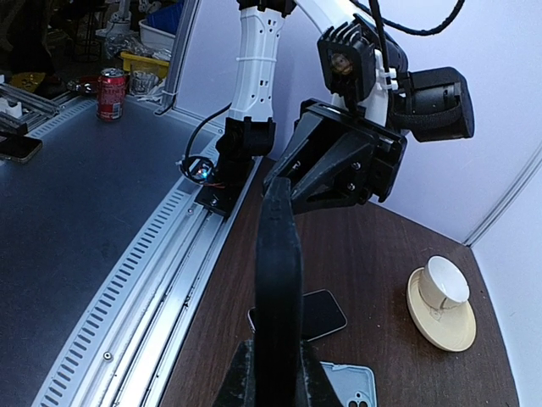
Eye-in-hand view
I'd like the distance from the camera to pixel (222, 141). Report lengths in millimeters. 492
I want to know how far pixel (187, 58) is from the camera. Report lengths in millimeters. 639
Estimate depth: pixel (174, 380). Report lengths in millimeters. 272
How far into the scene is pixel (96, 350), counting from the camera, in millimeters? 257
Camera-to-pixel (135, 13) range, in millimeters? 944
